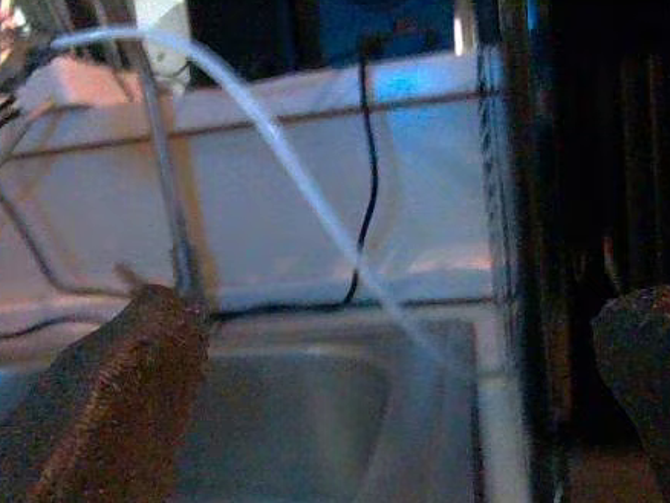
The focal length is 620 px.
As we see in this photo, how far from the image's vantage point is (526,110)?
178 millimetres

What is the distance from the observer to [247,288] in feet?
2.009

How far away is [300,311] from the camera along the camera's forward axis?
594 millimetres

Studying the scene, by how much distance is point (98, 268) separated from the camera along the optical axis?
62.9 cm

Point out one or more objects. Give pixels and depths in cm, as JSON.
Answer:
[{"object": "tap", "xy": [162, 138], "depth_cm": 55.6}]

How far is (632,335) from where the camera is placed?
0.090m

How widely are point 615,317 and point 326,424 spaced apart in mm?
415

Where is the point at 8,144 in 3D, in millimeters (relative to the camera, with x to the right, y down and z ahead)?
(-313, -102, 605)

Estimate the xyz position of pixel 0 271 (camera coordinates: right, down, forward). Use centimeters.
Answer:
(-35.2, 2.2, 66.3)

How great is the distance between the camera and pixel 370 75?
53.0 centimetres

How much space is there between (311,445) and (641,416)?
44.1cm

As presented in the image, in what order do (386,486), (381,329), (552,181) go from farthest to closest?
1. (381,329)
2. (386,486)
3. (552,181)

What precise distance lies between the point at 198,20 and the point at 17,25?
30.1 cm

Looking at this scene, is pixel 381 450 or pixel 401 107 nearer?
pixel 381 450

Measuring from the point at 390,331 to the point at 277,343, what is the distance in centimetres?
9.6

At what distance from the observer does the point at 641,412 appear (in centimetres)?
8.8

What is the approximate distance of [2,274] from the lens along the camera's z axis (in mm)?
663

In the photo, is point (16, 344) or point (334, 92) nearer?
point (334, 92)
